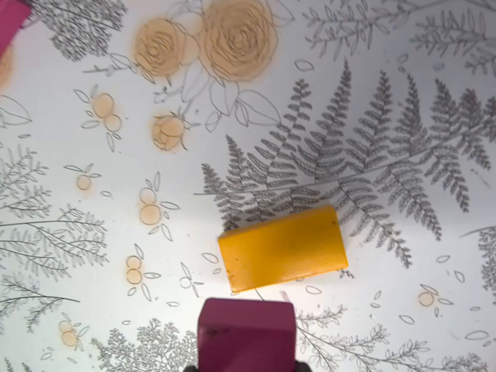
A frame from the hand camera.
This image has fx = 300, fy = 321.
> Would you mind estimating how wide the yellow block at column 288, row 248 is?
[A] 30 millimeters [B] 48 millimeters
[A]
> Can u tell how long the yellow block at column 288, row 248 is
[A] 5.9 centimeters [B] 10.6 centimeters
[A]
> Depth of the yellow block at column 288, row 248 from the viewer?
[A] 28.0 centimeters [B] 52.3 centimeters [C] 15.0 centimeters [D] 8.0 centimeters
[C]
